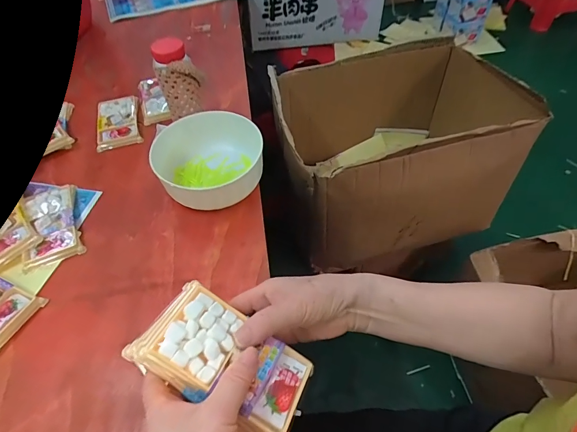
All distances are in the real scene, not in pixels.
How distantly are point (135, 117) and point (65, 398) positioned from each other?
0.466 meters

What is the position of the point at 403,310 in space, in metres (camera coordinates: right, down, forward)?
(0.111, 0.092, 0.340)

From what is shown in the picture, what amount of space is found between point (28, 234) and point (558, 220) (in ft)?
5.702

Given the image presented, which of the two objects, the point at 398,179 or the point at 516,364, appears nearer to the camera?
the point at 516,364

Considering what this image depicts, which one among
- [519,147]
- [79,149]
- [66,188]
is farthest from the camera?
[519,147]

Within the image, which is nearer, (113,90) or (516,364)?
(516,364)

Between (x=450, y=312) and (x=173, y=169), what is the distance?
0.441 m

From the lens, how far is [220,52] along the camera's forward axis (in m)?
0.811

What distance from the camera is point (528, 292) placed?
35.1cm

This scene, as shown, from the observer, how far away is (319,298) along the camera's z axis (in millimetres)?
317

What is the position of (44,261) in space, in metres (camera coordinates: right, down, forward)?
(-0.328, 0.062, 0.471)

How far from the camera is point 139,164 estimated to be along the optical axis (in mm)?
590

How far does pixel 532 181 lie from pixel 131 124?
156.2 centimetres

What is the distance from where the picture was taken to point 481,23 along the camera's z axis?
7.090 feet

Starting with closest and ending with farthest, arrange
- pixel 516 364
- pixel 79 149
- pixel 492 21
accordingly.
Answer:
pixel 516 364 → pixel 79 149 → pixel 492 21

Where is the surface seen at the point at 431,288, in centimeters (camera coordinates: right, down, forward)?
(14.6, 7.4, 35.7)

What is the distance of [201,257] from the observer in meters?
0.471

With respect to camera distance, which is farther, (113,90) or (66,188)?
(113,90)

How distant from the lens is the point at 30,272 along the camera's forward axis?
466 mm

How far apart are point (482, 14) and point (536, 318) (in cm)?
249.8

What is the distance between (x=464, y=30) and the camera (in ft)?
7.000

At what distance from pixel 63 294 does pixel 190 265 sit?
16.1 cm

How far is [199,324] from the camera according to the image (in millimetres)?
298
